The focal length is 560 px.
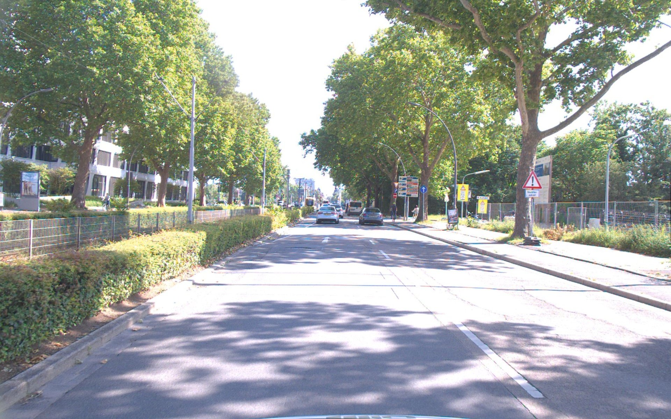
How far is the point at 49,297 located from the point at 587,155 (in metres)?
52.7

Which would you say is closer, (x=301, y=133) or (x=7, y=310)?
(x=7, y=310)

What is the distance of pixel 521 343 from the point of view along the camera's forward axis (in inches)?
250

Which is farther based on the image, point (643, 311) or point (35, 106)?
point (35, 106)

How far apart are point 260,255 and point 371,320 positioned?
338 inches

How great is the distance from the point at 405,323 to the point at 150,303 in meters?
3.58

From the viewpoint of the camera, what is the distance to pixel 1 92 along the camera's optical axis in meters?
42.7

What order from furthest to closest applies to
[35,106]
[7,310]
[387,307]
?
[35,106], [387,307], [7,310]

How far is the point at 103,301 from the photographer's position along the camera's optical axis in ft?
22.8

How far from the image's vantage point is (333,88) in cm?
4613

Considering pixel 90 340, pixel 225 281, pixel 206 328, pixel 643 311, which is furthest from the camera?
pixel 225 281

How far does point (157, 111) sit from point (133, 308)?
46.4m

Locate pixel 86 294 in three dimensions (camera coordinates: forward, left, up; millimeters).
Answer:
(6352, 2867, -945)

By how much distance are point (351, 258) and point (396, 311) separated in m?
7.33

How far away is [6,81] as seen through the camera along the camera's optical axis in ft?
143

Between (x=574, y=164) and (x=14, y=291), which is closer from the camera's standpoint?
(x=14, y=291)

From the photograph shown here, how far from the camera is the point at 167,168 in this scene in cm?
7658

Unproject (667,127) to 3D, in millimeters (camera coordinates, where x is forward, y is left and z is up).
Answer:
(48701, -28171, 6438)

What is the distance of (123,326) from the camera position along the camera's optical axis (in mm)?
6702

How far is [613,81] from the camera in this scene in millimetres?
23609

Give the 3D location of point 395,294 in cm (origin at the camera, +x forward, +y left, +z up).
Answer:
(947, -91, -141)

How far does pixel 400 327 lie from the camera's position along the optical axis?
6975mm

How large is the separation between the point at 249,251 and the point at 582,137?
149 feet
